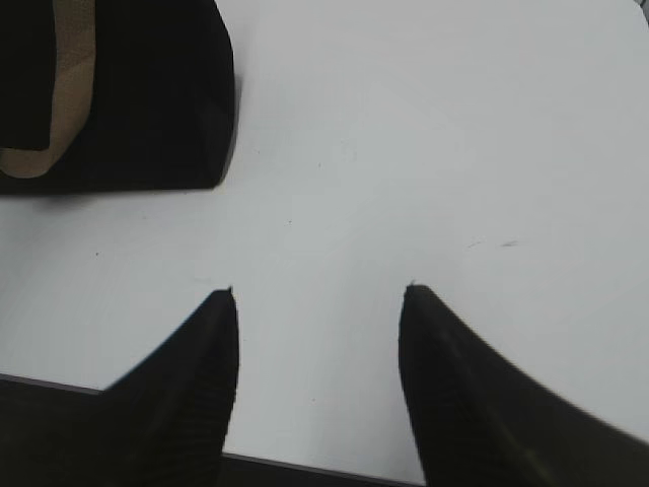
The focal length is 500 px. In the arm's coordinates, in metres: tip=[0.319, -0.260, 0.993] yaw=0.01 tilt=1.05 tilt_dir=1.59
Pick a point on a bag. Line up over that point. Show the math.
Bag: pixel (152, 101)
Spot straight below the gripper: (322, 478)
Gap right in the image ≈ -0.120 m
Gap up in the image ≈ 0.234 m
Image right, in the arm's axes = (cos(yaw), sin(yaw)) = (cos(0.01), sin(0.01)) = (1.000, 0.010)
Image up, in the arm's axes = (-sin(yaw), cos(yaw)) = (-0.010, 1.000)
Move = gap right · image right + gap up · image up = -0.120 · (1.000, 0.010) + 0.234 · (-0.010, 1.000) = (-0.122, 0.233) m
Goal = tip + move = (0.319, -0.260) + (-0.122, 0.233) = (0.197, -0.027) m
Length of the move = √((-0.122)² + 0.233²) = 0.263 m
Lined up before moving (within 0.02 m)? 0.263 ≥ 0.02, so no
